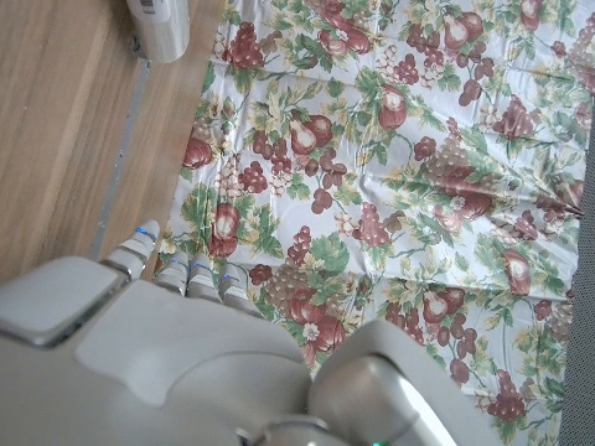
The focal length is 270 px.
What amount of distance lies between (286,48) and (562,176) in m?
0.651

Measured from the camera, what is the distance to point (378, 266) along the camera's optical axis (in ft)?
1.845

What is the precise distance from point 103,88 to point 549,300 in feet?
2.798

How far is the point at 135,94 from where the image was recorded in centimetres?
23.8

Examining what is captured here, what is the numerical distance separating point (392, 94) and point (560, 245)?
48.3cm

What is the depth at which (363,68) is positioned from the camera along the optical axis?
1.959 feet

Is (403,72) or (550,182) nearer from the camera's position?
(403,72)

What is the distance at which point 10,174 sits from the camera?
4.60 inches

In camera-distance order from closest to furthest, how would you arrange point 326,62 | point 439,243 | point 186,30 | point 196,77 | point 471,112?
point 186,30
point 196,77
point 326,62
point 439,243
point 471,112

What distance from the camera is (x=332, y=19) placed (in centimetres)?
60.5

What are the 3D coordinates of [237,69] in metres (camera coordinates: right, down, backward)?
(-0.122, -0.279, -0.536)

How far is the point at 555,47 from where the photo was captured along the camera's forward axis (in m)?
0.732

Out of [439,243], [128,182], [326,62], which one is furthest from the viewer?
[439,243]

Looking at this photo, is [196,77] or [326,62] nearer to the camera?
[196,77]

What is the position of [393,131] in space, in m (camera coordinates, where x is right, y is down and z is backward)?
(0.187, -0.169, -0.599)

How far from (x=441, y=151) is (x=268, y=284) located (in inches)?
17.00

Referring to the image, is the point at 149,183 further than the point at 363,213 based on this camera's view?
No

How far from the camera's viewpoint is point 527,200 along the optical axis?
68.3cm

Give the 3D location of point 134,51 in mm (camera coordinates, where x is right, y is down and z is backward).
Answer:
(-139, -135, -216)

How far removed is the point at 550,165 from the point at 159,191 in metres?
0.820

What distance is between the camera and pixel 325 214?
568 millimetres

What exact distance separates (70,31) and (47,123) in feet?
0.162

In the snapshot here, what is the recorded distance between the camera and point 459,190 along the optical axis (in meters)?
0.650
